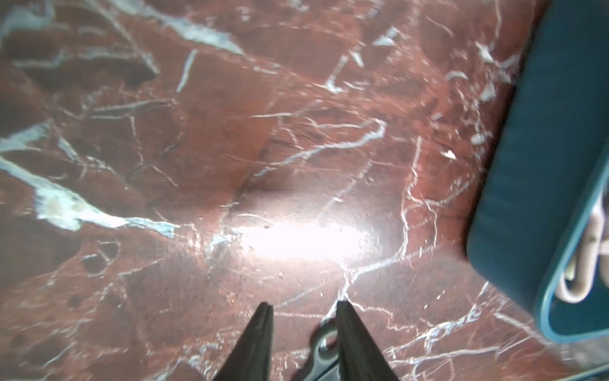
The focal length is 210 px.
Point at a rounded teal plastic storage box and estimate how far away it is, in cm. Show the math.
Location: (548, 173)
Opposite edges: (538, 30), (538, 327)
Size in pixels = 327 - 30 = 297 px
True size ≈ 18.8 cm
Distance = focal length * true size / size in pixels = 210 * 18.8 / 297 = 13.3 cm
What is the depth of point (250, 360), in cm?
6.2
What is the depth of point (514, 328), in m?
0.255
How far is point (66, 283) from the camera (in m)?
0.123
